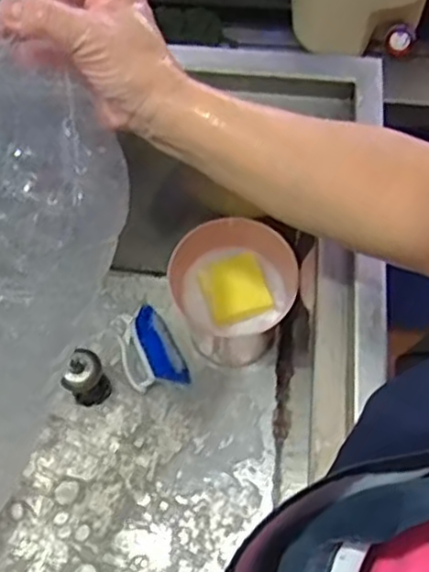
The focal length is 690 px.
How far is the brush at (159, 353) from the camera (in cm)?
92.2
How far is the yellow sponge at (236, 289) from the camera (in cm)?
83.5
